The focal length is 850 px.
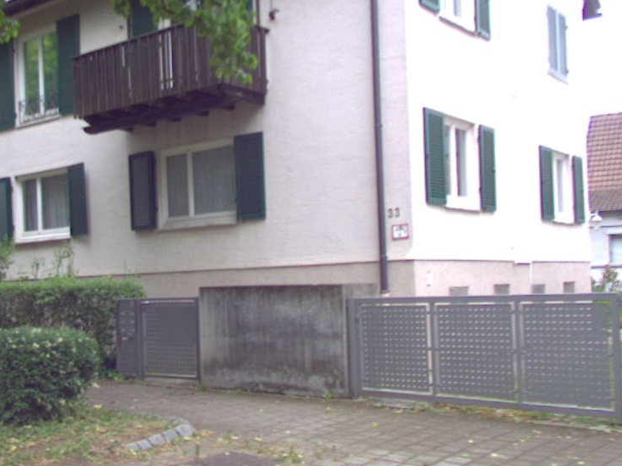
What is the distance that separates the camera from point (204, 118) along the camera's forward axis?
46.9 feet

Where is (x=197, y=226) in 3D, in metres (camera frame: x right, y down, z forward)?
(-1.95, -0.11, 14.44)

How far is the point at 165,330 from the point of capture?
10.9 m

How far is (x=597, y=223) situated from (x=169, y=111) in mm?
10486

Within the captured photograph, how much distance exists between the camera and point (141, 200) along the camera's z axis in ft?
48.9

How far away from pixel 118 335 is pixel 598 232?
1188 centimetres

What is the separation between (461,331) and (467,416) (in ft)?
2.77

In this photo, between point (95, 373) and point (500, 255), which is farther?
point (500, 255)

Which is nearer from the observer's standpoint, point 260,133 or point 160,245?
point 260,133

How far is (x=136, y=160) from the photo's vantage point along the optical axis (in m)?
15.0

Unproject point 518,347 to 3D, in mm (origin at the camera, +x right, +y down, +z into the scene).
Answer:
(1930, 1076, 8573)

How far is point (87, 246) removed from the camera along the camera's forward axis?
618 inches

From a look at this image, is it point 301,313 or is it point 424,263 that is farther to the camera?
point 424,263

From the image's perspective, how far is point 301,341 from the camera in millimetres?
9736

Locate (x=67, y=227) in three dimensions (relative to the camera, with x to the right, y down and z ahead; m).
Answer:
(-4.90, -0.12, 16.58)

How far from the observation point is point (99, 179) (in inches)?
613

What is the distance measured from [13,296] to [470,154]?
7625 millimetres

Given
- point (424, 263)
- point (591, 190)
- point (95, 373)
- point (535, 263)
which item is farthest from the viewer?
point (591, 190)

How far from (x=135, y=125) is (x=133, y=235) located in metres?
2.17

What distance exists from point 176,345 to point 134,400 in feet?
5.25

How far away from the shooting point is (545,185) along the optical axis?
16.9 metres

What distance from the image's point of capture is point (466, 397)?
879cm

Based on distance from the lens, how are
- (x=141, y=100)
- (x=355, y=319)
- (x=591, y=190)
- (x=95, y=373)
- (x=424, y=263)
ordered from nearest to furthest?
(x=95, y=373), (x=355, y=319), (x=424, y=263), (x=141, y=100), (x=591, y=190)
